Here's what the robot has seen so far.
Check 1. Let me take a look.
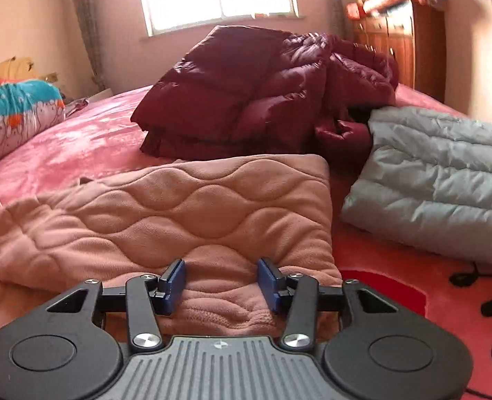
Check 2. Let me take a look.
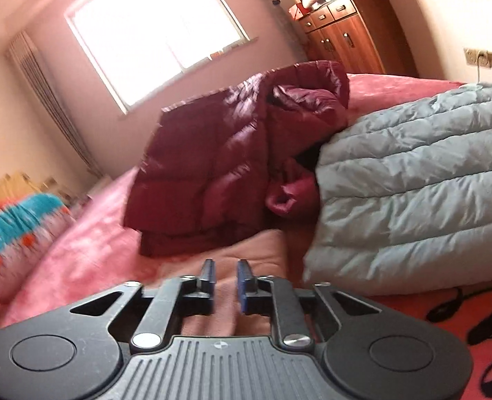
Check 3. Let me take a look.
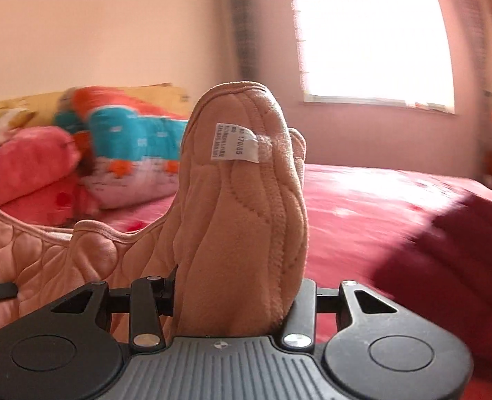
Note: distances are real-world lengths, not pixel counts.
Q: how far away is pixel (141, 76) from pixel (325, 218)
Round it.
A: Pixel (325, 218) and pixel (141, 76) sit about 1.5 m from each other.
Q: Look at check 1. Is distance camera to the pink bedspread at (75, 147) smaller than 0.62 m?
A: Yes.
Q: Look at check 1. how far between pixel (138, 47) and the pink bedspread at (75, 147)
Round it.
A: Pixel (138, 47) and the pink bedspread at (75, 147) sit about 2.0 m from each other.
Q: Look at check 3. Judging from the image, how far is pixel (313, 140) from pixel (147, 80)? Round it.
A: The straight-line distance between pixel (313, 140) and pixel (147, 80) is 1.4 m.
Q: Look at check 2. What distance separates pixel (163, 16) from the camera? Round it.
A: Along the camera's viewing axis, pixel (163, 16) is 1.8 m out.
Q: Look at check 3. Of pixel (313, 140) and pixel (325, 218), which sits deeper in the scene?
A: Of pixel (313, 140) and pixel (325, 218), the camera is farther from pixel (313, 140).
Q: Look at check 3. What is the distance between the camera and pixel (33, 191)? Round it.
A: The distance between the lens and pixel (33, 191) is 0.5 m.
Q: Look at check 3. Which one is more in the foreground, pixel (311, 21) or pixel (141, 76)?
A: Comparing how far pixel (311, 21) and pixel (141, 76) are from the camera, the nearer is pixel (141, 76).
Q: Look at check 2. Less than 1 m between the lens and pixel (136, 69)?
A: No.
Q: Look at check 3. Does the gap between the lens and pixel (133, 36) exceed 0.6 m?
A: Yes.
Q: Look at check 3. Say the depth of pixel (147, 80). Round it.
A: Measured from the camera, pixel (147, 80) is 1.5 m away.
